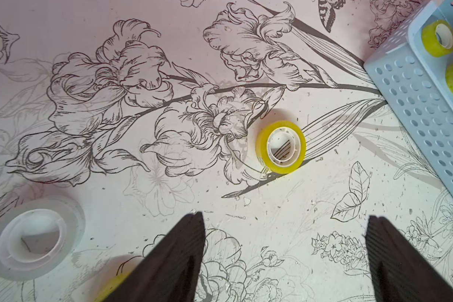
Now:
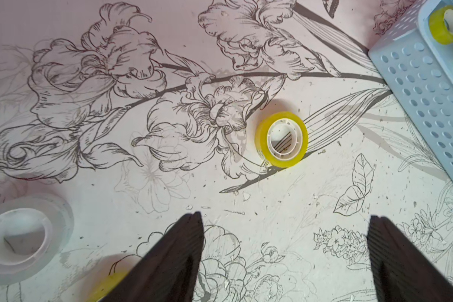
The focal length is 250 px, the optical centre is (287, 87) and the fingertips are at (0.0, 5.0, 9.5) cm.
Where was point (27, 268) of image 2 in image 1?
[42, 266]
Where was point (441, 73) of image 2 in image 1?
[431, 84]
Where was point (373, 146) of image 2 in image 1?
[369, 154]
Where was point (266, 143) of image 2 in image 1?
[266, 151]
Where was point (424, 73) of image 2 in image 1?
[416, 84]
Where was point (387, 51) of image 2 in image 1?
[381, 63]
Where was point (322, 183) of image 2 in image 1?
[320, 190]
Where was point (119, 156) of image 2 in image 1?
[128, 161]
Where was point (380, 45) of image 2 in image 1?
[375, 58]
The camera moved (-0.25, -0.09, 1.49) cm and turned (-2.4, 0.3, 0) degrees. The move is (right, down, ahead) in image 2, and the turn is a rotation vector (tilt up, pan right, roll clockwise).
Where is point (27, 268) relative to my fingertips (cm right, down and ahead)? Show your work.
In image 1: (42, 266)
Lens distortion: small
With the camera's turn undone = (42, 266) rotated by (2.4, -0.3, 0) degrees = (46, 251)
Parallax in x = 46 - 27 = 19 px
Pixels from centre = 46 - 287 = -241 px
Depth = (focal length * move right - pixels from centre * move ahead) / parallax = (250 * (-0.25) - (-241) * 1.49) / 19 = (-62.5 - (-359.09)) / 19 = 296.59 / 19 = 15.6 cm
Right of the camera ~ -16.2 cm
Down from the camera ~ 10.6 cm
Offset = (right, down, depth) - fingertips = (-16.2, 10.6, 15.6) - (0.0, 5.0, 9.5) = (-16.2, 5.6, 6.1) cm
Is that point where the fingertips would close? no
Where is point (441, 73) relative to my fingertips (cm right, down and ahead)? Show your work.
In image 1: (431, 84)
Lens distortion: small
With the camera's turn undone = (431, 84) rotated by (2.4, -0.3, 0) degrees = (429, 74)
Parallax in x = 429 - 441 = -12 px
Pixels from centre = 429 - 287 = 142 px
Depth = (focal length * move right - pixels from centre * move ahead) / parallax = (250 * (-0.25) - 142 * 1.49) / (-12) = (-62.5 - 211.58) / (-12) = -274.08 / (-12) = 22.8 cm
Right of the camera = (x - centre x) * depth / focal length = (441 - 287) * 22.8 / 250 = 14.0 cm
Down from the camera = (y - centre y) * depth / focal length = (73 - 87) * 22.8 / 250 = -1.3 cm
Offset = (right, down, depth) - fingertips = (14.0, -1.3, 22.8) - (0.0, 5.0, 9.5) = (14.0, -6.3, 13.3) cm
Is that point where the fingertips would close? no
